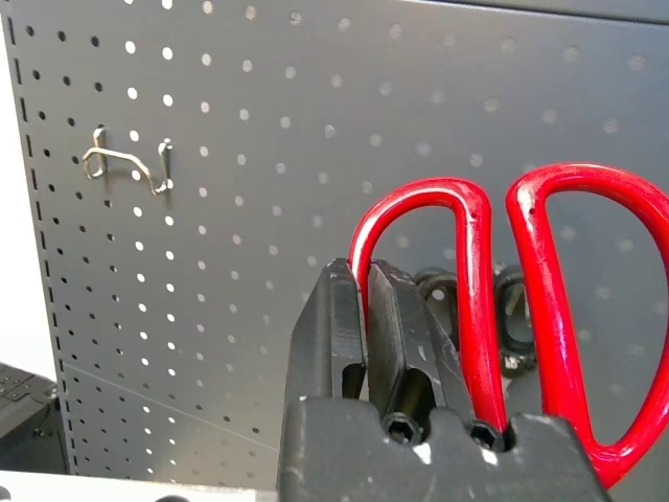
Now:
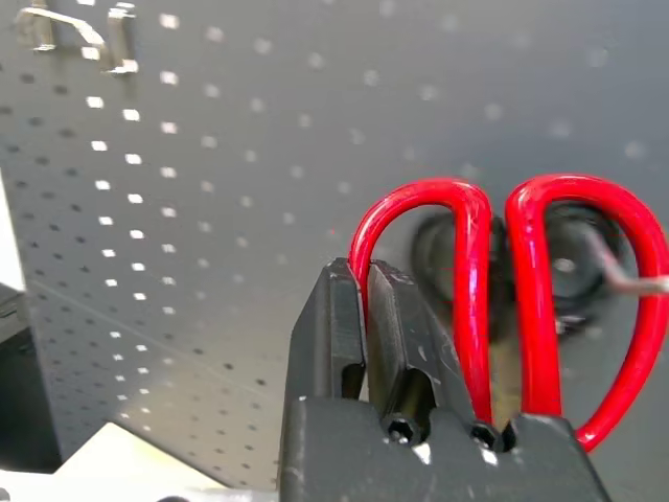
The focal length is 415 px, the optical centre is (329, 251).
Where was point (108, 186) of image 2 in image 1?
[143, 279]
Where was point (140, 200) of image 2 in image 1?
[172, 289]
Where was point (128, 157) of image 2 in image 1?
[163, 255]
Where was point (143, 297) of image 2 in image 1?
[173, 372]
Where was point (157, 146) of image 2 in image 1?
[190, 245]
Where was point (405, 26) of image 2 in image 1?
[387, 155]
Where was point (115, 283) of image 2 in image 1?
[146, 362]
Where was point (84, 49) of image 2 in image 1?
[132, 173]
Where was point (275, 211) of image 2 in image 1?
[292, 293]
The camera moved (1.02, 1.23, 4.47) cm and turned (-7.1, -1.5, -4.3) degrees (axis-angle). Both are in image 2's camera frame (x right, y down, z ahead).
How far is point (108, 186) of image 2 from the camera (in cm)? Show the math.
Same point in image 1: (143, 279)
Lens distortion: small
Corrected for the turn = (143, 279) rotated by (7.1, 1.5, 4.3) degrees = (156, 214)
Shift in x = 156 - 108 = 48 px
Pixels from centre = 156 - 329 = -173 px
Depth = (focal length * move right - pixels from centre * move ahead) / shift = (415 * 1.02 - (-173) * 4.47) / 48 = (423.3 - (-773.31)) / 48 = 1196.61 / 48 = 24.9 cm
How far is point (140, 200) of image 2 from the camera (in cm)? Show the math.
Same point in image 1: (172, 289)
Lens distortion: small
Corrected for the turn = (172, 289) rotated by (7.1, 1.5, 4.3) degrees = (184, 226)
Shift in x = 184 - 140 = 44 px
Pixels from centre = 184 - 329 = -145 px
Depth = (focal length * move right - pixels from centre * move ahead) / shift = (415 * 1.02 - (-145) * 4.47) / 44 = (423.3 - (-648.15)) / 44 = 1071.45 / 44 = 24.4 cm
